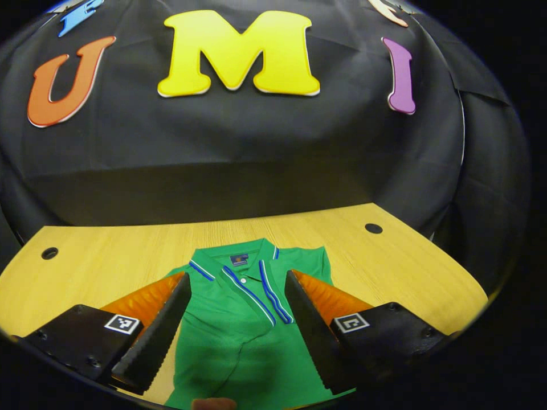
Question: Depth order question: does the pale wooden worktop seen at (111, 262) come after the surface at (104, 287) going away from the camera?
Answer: Yes

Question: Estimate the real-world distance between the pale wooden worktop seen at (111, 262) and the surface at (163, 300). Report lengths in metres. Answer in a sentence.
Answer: distance from the pale wooden worktop seen at (111, 262) to the surface at (163, 300) is roughly 0.295 metres

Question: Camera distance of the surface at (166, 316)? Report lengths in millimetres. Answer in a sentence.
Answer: Measured from the camera, the surface at (166, 316) is 69 millimetres away.

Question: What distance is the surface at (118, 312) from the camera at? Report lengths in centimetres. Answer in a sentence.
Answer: From the viewpoint of this photo, the surface at (118, 312) is 5.3 centimetres away.

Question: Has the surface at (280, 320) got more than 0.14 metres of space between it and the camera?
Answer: Yes

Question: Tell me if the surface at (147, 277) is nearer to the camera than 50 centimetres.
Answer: Yes

